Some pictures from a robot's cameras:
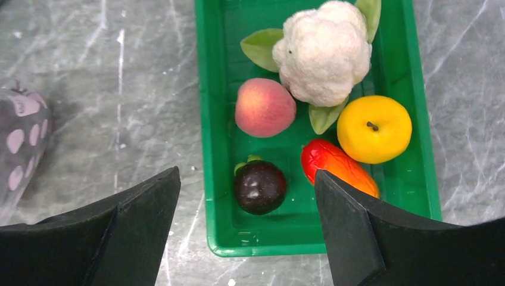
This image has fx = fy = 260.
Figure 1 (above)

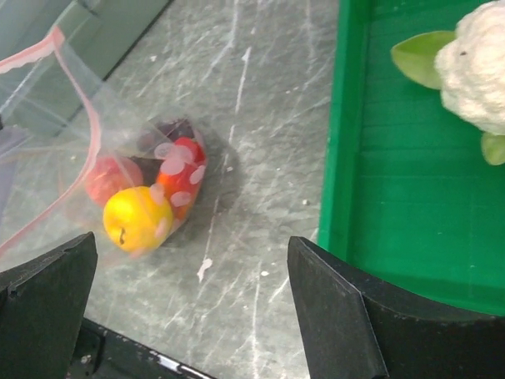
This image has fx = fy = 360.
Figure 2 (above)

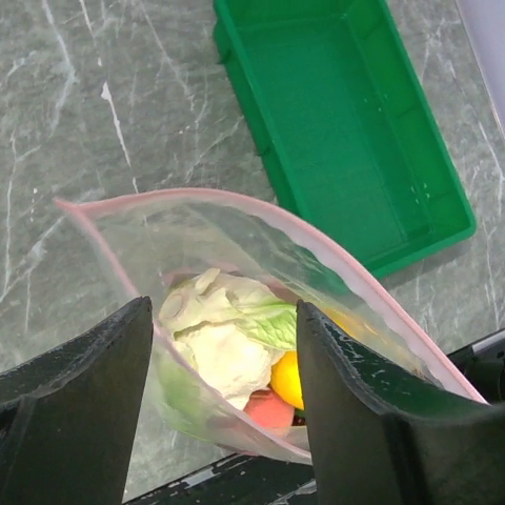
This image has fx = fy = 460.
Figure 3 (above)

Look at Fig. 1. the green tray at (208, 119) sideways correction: Left 5cm.
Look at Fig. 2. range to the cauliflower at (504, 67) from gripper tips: 29cm.
